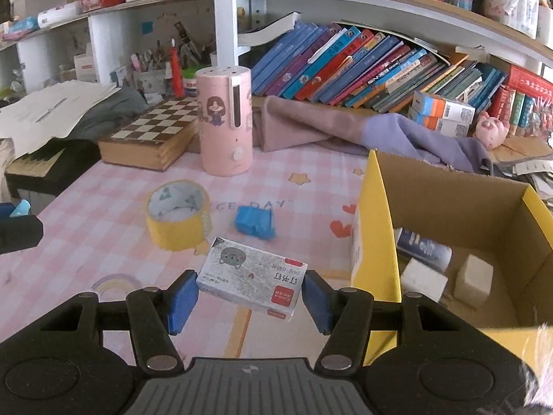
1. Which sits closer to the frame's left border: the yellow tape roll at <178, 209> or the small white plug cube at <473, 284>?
The yellow tape roll
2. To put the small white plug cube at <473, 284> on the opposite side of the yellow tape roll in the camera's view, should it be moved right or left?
Left
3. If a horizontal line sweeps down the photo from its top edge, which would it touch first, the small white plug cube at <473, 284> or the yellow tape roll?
The yellow tape roll
